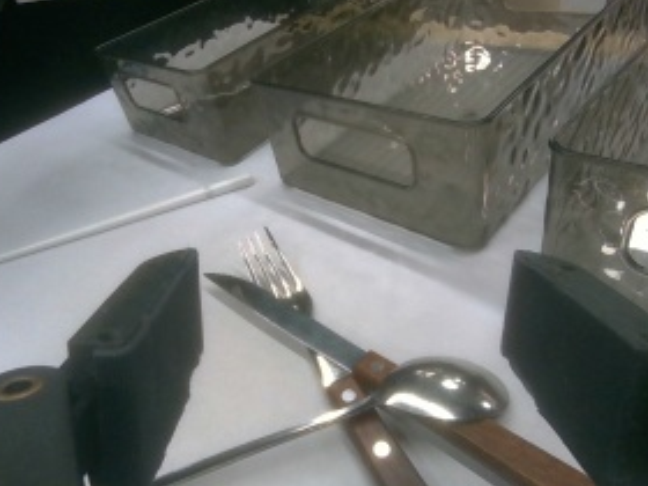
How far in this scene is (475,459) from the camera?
0.180 metres

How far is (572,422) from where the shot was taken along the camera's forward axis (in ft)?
0.267

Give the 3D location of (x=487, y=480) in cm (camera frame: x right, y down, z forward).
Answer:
(5.8, 8.4, 17.9)

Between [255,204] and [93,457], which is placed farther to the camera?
[255,204]

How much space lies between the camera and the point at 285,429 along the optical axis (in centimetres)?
19.2

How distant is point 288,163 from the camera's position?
12.88 inches

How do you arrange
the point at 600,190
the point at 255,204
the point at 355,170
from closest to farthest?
the point at 600,190 < the point at 355,170 < the point at 255,204

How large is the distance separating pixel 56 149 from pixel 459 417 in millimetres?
436

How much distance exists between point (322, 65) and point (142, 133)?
0.640 feet

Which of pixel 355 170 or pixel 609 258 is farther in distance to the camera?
pixel 355 170

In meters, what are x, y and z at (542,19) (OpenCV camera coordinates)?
(0.182, -0.186, 0.424)

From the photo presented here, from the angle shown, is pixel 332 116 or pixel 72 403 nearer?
pixel 72 403

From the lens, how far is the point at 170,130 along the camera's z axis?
409 millimetres

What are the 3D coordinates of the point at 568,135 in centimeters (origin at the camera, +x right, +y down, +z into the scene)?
(9.6, -4.3, 20.2)

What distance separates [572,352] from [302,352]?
167 mm

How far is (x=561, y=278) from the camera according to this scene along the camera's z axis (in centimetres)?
8.6

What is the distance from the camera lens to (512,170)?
258mm

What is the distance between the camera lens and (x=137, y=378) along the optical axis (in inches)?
2.65

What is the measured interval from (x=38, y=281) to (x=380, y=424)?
24.3 cm

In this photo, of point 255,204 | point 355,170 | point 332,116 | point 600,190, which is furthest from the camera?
point 255,204

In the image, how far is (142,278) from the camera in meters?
0.085

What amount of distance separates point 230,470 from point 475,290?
0.139 meters

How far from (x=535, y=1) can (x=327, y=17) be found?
0.174 metres
